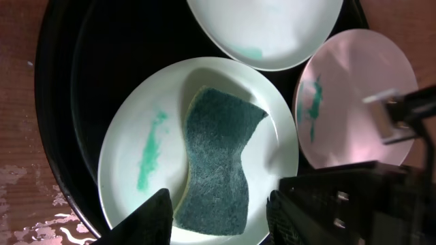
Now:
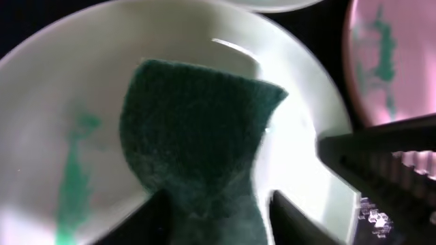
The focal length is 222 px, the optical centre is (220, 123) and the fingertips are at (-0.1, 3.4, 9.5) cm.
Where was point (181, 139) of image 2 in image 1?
[219, 128]
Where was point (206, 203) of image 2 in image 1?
[227, 161]
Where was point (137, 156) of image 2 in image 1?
[193, 134]
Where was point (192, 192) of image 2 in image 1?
[220, 155]
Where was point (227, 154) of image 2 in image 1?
[237, 139]
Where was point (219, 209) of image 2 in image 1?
[231, 166]
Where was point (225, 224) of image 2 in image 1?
[231, 174]
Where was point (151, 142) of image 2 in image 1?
[203, 127]
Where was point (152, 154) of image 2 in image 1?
[203, 133]
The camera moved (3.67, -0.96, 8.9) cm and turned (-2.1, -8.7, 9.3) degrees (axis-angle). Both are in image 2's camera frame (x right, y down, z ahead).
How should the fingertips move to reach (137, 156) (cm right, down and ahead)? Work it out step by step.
Match in image 1: (193, 134)
Lens distortion: small
Corrected for the turn = (193, 134) rotated by (2.1, 8.7, -9.3) degrees = (228, 127)
Shift in x = 228 - 137 = 91 px
Pixels from centre = 228 - 220 = 8 px
Depth = (focal length * move right - pixels from centre * move ahead) / shift = (222 * 3.67 - 8 * 8.9) / 91 = (814.74 - 71.2) / 91 = 743.54 / 91 = 8.2 cm
Right of the camera = (x - centre x) * depth / focal length = (137 - 220) * 8.2 / 222 = -3.1 cm
Down from the camera = (y - centre y) * depth / focal length = (156 - 123) * 8.2 / 222 = 1.2 cm
Offset = (right, down, depth) - fingertips = (-3.1, 1.2, 8.2) - (-0.1, 3.4, 9.5) = (-3.0, -2.2, -1.3) cm
Between the fingers? no
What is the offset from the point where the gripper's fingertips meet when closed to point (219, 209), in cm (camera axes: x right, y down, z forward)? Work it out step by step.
Match in image 1: (231, 166)
Lens distortion: small
Corrected for the turn = (231, 166) rotated by (2.1, 8.7, -9.3) degrees = (271, 153)
Shift in y = 153 - 209 = -56 px
Pixels from centre = 153 - 123 = 30 px
Depth = (focal length * move down - pixels from centre * move ahead) / shift = (222 * (-0.96) - 30 * 8.9) / (-56) = (-213.12 - 267) / (-56) = -480.12 / (-56) = 8.6 cm
Right of the camera = (x - centre x) * depth / focal length = (219 - 220) * 8.6 / 222 = 0.0 cm
Down from the camera = (y - centre y) * depth / focal length = (209 - 123) * 8.6 / 222 = 3.3 cm
Offset = (right, down, depth) - fingertips = (0.0, 3.3, 8.6) - (-0.1, 3.4, 9.5) = (0.1, -0.1, -0.9) cm
Between the fingers? yes
